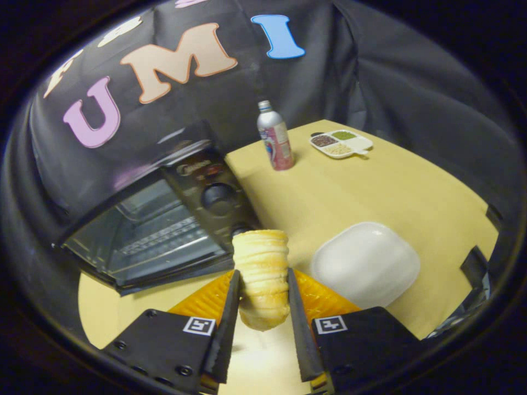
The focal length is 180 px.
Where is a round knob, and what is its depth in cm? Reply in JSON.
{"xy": [219, 192], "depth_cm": 16.6}
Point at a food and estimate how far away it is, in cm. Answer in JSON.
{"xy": [261, 250], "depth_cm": 13.1}
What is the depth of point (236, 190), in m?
0.176
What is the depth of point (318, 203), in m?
0.323
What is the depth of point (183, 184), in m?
0.158
